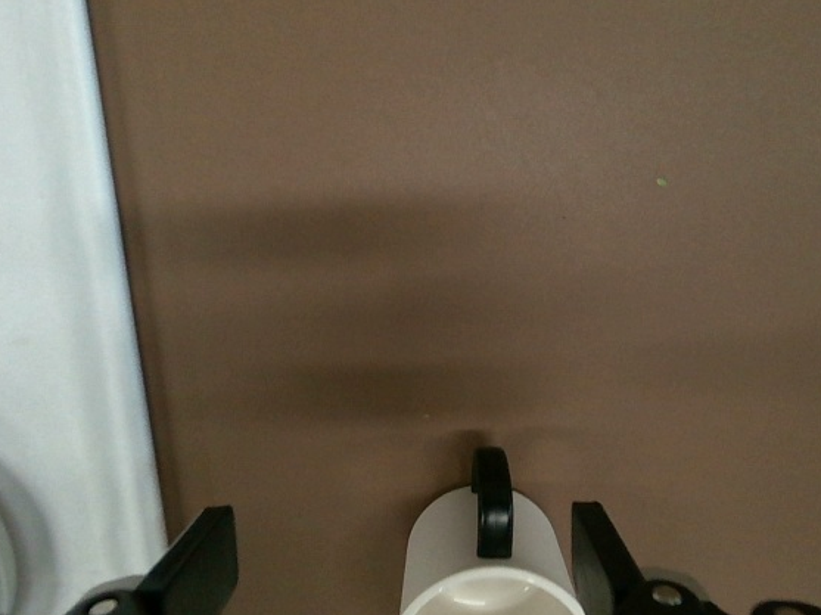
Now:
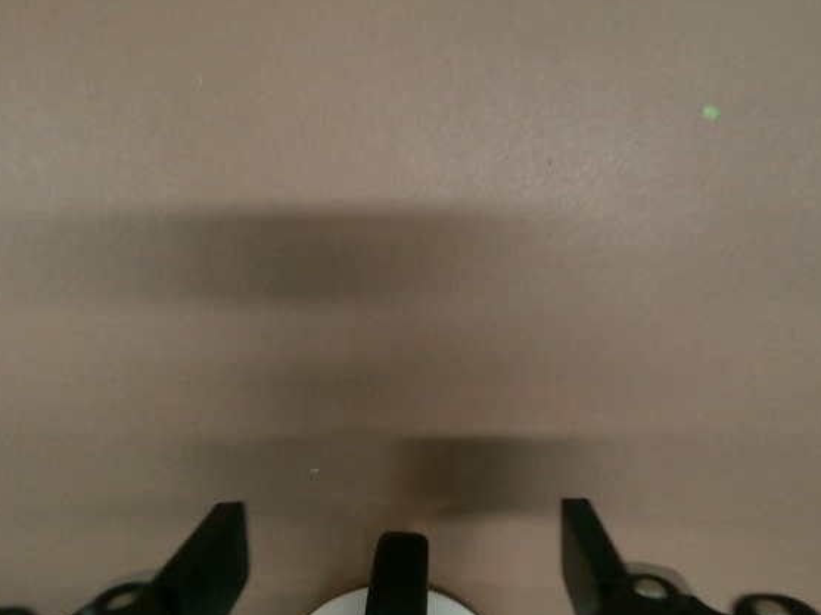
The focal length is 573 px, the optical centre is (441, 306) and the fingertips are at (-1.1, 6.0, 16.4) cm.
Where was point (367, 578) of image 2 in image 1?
[467, 480]
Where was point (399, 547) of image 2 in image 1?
[491, 451]
